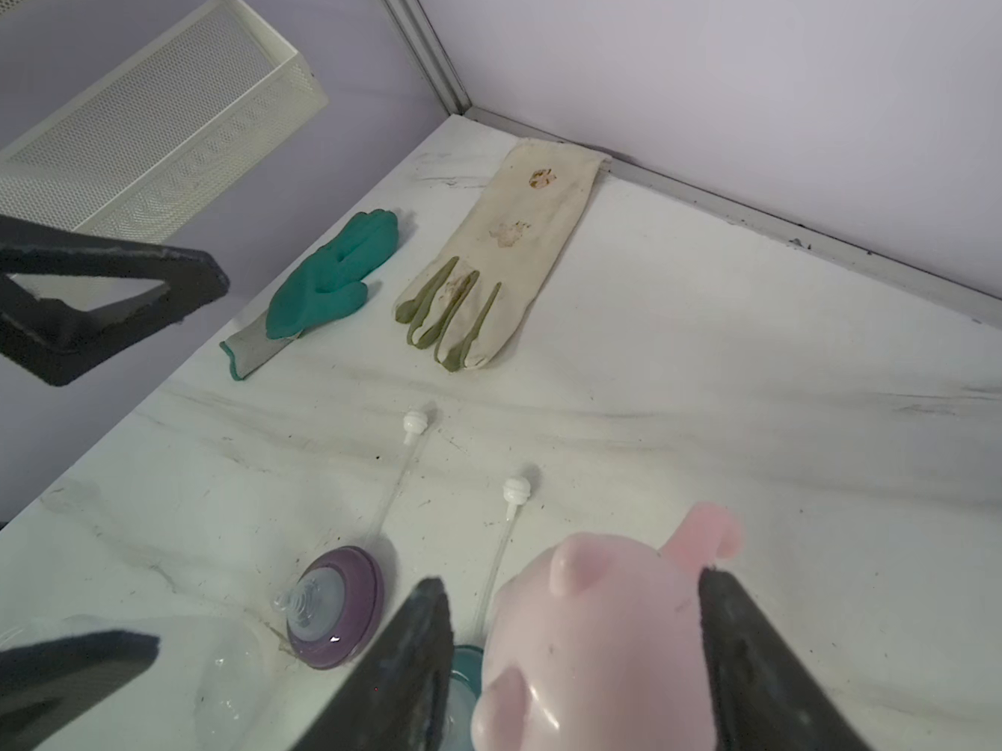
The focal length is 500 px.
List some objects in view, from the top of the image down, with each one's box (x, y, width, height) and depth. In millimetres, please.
1. beige glove: [396, 140, 210, 231], 458 mm
2. green glove: [265, 210, 133, 129], 540 mm
3. white ball-tipped stick: [469, 476, 63, 170], 334 mm
4. purple round container: [286, 546, 98, 123], 335 mm

